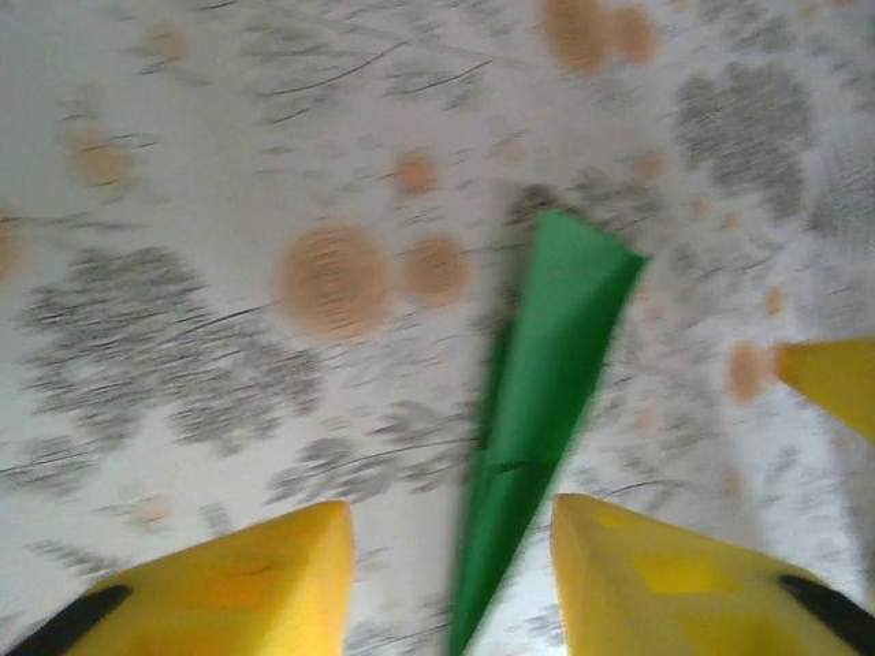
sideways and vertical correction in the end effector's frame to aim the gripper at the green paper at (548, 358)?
Right: 4.4 cm, down: 4.1 cm.
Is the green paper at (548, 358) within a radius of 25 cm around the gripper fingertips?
Yes.
